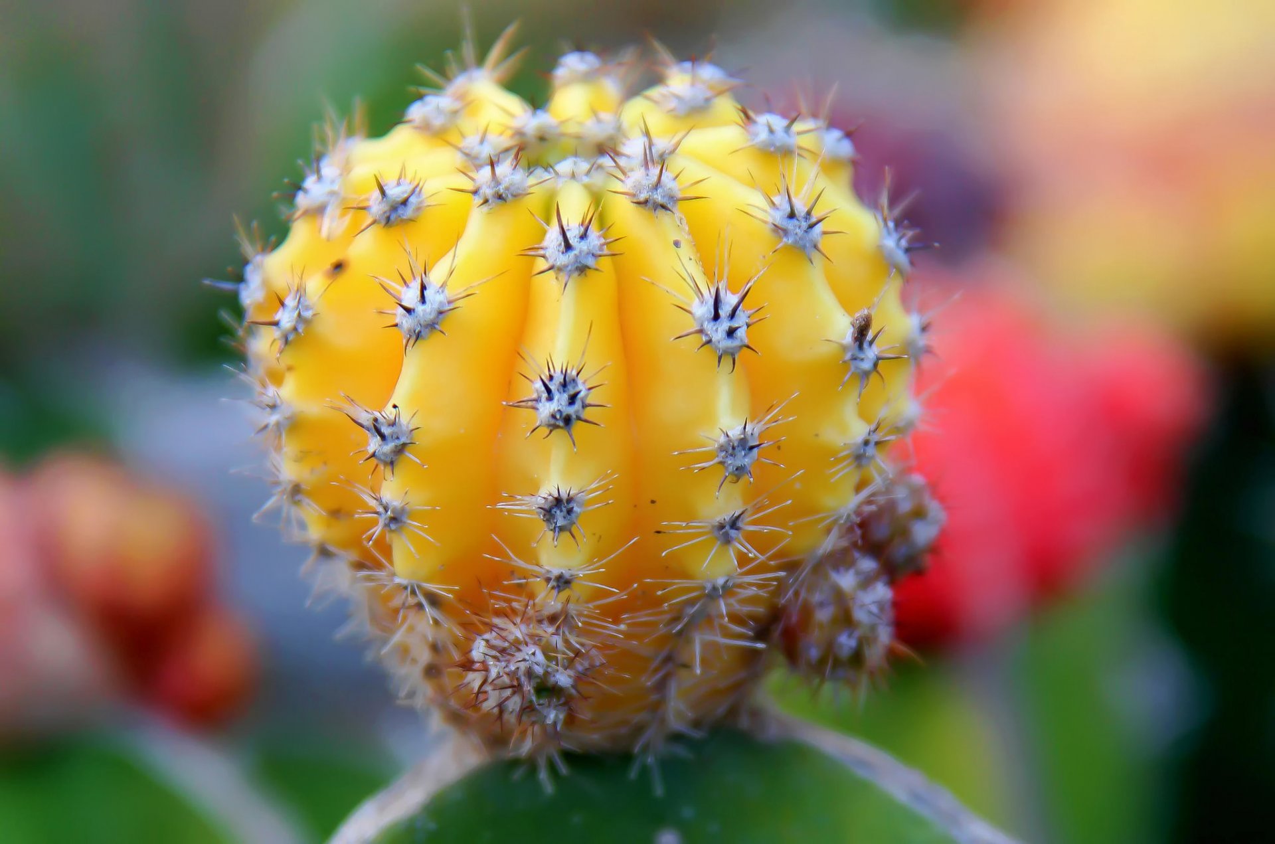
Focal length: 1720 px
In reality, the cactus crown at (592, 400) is 4.2 cm wide.
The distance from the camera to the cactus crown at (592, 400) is 10.0 cm.
